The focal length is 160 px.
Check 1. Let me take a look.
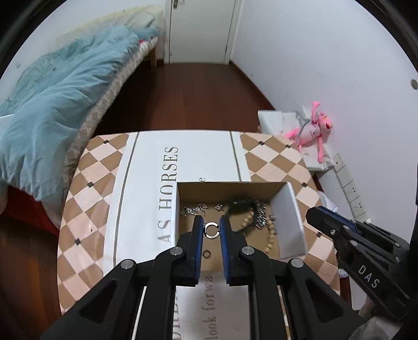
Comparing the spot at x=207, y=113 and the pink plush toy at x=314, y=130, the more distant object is the spot at x=207, y=113.
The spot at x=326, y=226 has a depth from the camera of 4.4 in.
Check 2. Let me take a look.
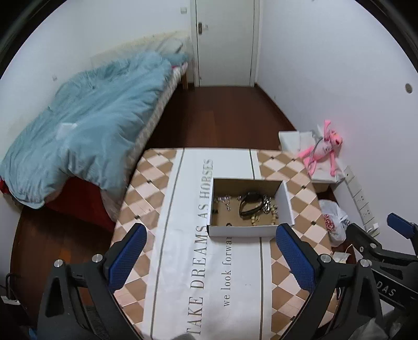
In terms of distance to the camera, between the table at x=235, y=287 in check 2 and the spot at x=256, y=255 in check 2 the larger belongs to the spot at x=256, y=255 in check 2.
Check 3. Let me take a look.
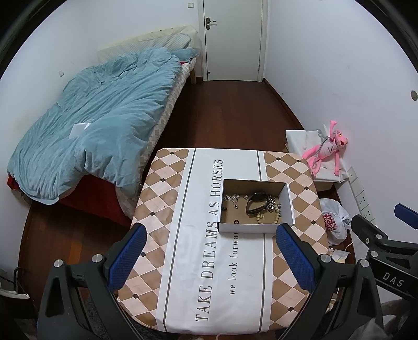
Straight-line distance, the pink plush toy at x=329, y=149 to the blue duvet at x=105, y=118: 45.7 in.
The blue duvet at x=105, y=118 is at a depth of 18.3 in.
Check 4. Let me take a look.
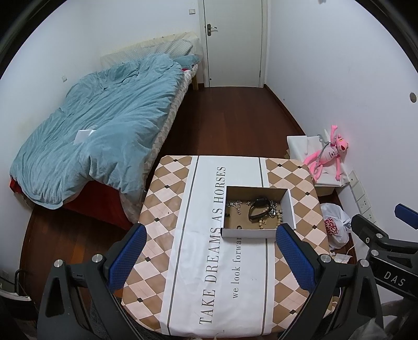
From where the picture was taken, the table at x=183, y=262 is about 14.2 in away.
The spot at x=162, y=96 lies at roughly 30.0 in from the camera.
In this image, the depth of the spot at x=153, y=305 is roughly 11.1 in.
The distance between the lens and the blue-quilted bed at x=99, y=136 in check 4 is 17.7 in.
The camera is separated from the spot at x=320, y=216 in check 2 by 14.2 in.
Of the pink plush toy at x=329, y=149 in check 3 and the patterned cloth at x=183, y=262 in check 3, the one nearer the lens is the patterned cloth.
